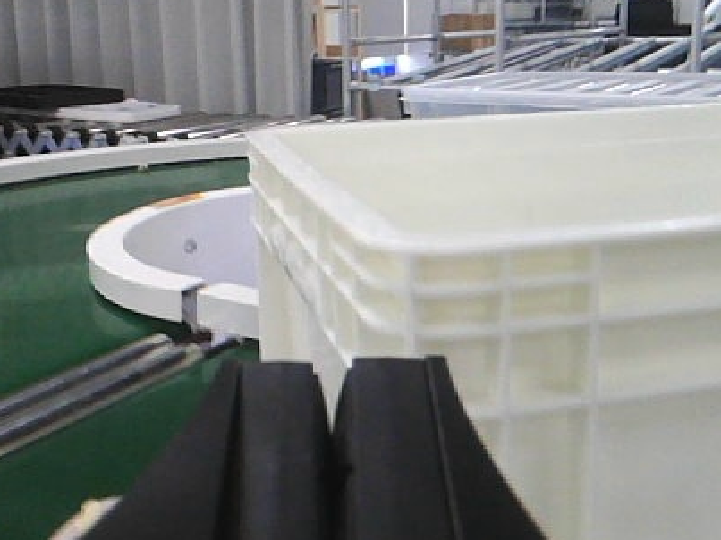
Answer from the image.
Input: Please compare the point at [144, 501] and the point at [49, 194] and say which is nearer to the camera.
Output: The point at [144, 501].
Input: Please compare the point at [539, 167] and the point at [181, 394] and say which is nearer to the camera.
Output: The point at [539, 167].
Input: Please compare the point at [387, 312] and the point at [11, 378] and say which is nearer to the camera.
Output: The point at [387, 312].
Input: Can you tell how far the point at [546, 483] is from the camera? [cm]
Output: About 28.3 centimetres.
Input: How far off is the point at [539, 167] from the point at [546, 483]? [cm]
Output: About 29.2 centimetres.
